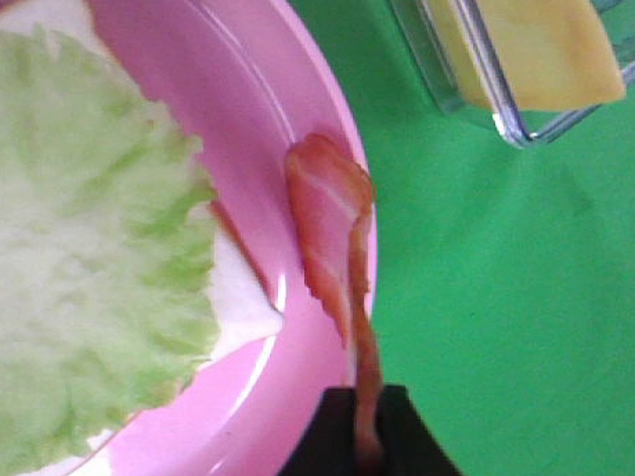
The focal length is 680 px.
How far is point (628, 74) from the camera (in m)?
0.202
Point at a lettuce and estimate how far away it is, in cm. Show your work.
Position in the image: (67, 320)
Endpoints: (67, 39), (67, 455)
Span in pixels = 455 - 39 = 416 px
Actual span ≈ 10.6 cm
Depth = focal length × actual span / span in pixels = 680 × 10.6 / 416 = 17.3 cm
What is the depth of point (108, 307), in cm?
17.8
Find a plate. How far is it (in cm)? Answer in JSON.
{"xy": [199, 26], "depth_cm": 18.6}
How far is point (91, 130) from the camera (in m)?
0.168
